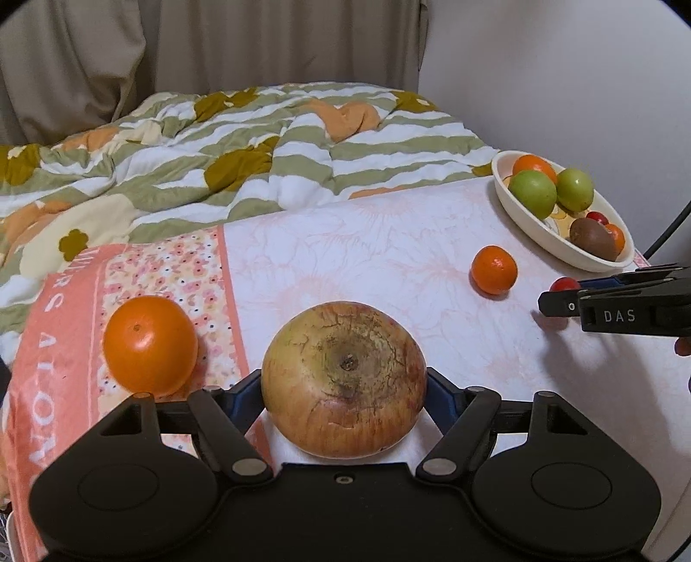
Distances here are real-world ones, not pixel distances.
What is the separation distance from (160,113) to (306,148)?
59.2cm

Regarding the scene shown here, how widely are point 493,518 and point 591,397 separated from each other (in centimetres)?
21.6

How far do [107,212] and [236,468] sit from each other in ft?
2.110

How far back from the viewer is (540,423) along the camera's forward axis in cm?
7.2

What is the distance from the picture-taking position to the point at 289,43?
95.1cm

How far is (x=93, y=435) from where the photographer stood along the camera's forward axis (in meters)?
0.061

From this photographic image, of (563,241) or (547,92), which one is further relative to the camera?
(547,92)

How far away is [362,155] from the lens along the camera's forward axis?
2.342ft

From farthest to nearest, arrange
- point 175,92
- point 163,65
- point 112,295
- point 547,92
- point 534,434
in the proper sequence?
1. point 175,92
2. point 163,65
3. point 547,92
4. point 112,295
5. point 534,434

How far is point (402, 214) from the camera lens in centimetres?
28.0

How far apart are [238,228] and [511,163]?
1.040ft

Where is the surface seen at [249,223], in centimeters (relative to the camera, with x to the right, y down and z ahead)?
(-8.1, -6.5, 25.9)

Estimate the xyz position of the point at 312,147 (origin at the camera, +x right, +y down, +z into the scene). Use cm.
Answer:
(-7.1, -32.5, 62.6)

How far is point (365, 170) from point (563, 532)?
715mm

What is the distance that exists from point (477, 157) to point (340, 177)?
383 mm

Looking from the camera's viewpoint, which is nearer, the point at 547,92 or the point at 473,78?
the point at 547,92

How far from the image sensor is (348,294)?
22.3cm

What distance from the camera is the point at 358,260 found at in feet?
0.796

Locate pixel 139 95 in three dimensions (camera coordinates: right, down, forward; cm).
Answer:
(-77.7, -77.2, 84.3)

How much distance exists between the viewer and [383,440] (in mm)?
115

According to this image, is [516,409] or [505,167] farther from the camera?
[505,167]

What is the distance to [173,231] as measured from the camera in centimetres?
49.9

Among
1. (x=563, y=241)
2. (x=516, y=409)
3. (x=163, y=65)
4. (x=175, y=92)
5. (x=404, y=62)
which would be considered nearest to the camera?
(x=516, y=409)
